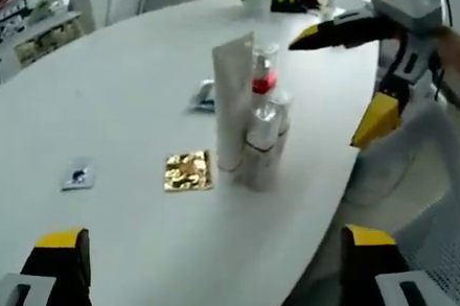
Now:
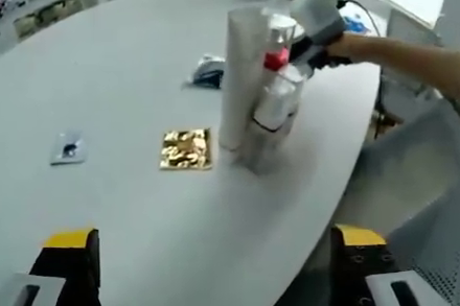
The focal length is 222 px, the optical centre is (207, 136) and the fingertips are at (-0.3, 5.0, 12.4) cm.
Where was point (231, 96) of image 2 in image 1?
[224, 121]
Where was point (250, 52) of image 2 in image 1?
[237, 81]
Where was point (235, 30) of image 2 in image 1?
[221, 62]
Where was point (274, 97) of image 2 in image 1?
[263, 120]
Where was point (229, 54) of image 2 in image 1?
[218, 83]
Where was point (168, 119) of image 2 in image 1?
[169, 143]
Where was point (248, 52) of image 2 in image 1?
[235, 81]
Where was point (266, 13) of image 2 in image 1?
[249, 43]
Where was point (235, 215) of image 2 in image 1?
[236, 231]
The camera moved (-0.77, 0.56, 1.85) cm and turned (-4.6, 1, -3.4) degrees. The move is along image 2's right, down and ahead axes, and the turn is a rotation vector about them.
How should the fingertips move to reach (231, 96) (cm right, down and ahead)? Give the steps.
In image 1: (224, 121)
Lens distortion: small
Without the rotation = (224, 121) rotated by (4.6, -1, 3.4) degrees = (222, 104)
Parallax in x = 222 - 231 = -9 px, too small to triangulate
Depth ≈ 18.9 cm
Right of the camera = (x - centre x) * depth / focal length = (231 - 207) * 18.9 / 222 = 2.0 cm
Down from the camera = (y - centre y) * depth / focal length = (96 - 136) * 18.9 / 222 = -3.4 cm
From the fingertips = (right, down, depth) - fingertips = (2.0, -3.4, 18.9) - (-0.3, 5.0, 12.4) = (2.3, -8.4, 6.5) cm
If I closed now, would that point be between the fingertips? no
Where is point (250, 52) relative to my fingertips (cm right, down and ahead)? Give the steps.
In image 1: (237, 81)
Lens distortion: too large to triangulate
Depth ≈ 16.3 cm
Right of the camera ≈ 3.3 cm
Down from the camera ≈ -6.5 cm
From the fingertips = (right, down, depth) - fingertips = (3.3, -6.5, 16.3) - (-0.3, 5.0, 12.4) = (3.6, -11.5, 3.9) cm
If I closed now, would that point be between the fingertips? no
